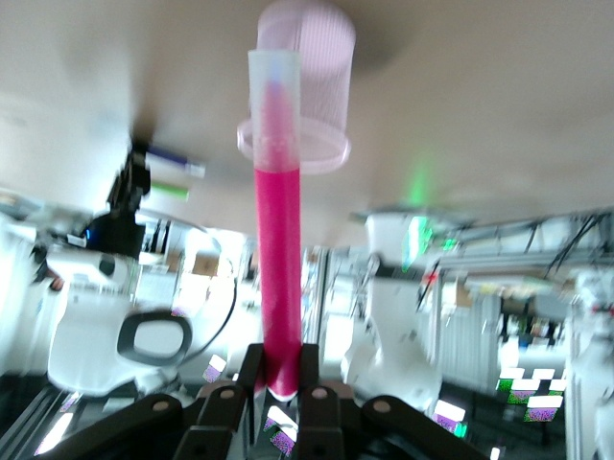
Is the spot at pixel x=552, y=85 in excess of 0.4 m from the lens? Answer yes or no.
no
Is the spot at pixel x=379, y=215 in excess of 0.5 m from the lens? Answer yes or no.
yes
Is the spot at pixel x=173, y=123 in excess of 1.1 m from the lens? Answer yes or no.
no
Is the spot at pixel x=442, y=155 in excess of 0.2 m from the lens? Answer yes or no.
yes
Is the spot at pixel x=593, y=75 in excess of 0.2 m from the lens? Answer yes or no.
yes
